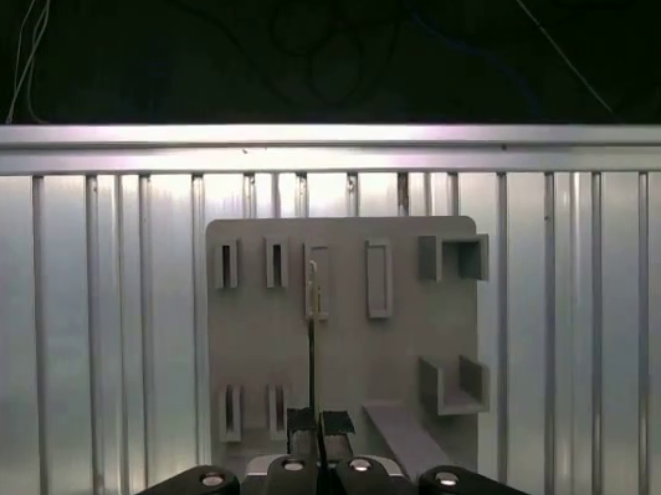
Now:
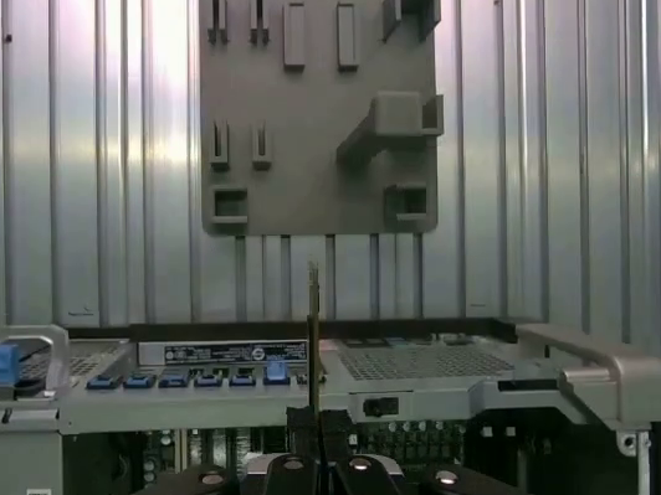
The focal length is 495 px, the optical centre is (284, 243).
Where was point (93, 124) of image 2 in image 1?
[86, 376]
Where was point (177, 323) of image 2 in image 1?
out of view
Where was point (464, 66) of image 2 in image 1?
[508, 300]
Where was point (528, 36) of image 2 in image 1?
[582, 263]
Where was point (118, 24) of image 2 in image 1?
[113, 259]
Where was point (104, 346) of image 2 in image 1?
out of view
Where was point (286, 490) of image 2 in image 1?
on the gripper
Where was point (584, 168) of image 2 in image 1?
[641, 410]
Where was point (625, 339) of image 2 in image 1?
out of view
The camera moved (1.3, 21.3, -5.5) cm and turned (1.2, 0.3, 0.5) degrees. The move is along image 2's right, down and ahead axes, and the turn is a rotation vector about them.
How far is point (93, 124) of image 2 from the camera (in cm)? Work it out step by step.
In image 1: (86, 376)
Lens distortion: small
Corrected for the turn = (86, 376) rotated by (-1.2, -0.3, -0.5) degrees = (83, 389)
Parallax in y = 389 - 124 = 265 px
Pixels from centre = 389 - 243 = 146 px
Depth = (focal length * move down - pixels from centre * move ahead) / parallax = (495 * 21.3 - 146 * (-5.5)) / 265 = (10543.5 - (-803)) / 265 = 11346.5 / 265 = 42.8 cm
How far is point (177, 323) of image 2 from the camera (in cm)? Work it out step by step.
In image 1: out of view, so can't triangulate
Depth ≈ 42.9 cm
